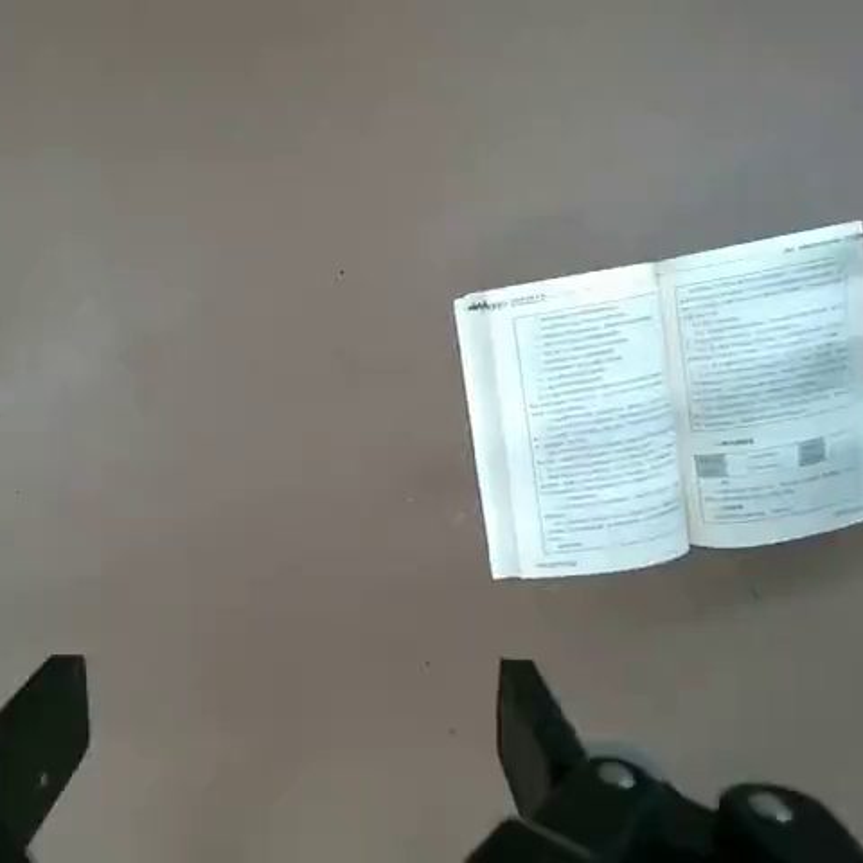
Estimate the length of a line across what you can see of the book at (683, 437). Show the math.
Physical size ~ 23.9 cm
Edges: (652, 262), (703, 545)
Size in the image = sqrt((703 - 652)**2 + (545 - 262)**2) = 288 px
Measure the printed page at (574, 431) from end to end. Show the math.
Physical size ~ 23.3 cm
Edges: (554, 281), (594, 571)
Size in the image = sqrt((594 - 554)**2 + (571 - 281)**2) = 293 px
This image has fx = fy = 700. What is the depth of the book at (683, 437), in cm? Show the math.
Distance from the camera = focal length * physical size / size in the image = 700 * 23.9 / 288 = 58.1 cm
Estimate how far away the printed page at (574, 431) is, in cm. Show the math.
Distance from the camera = focal length * physical size / size in the image = 700 * 23.3 / 293 = 55.7 cm
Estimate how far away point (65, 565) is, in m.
0.581
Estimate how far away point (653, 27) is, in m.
0.539
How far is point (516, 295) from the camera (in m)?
0.532
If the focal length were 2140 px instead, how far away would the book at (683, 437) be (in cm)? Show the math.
Distance from the camera = focal length * physical size / size in the image = 2140 * 23.9 / 288 = 177.6 cm
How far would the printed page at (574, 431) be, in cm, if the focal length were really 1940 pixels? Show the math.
Distance from the camera = focal length * physical size / size in the image = 1940 * 23.3 / 293 = 154.3 cm
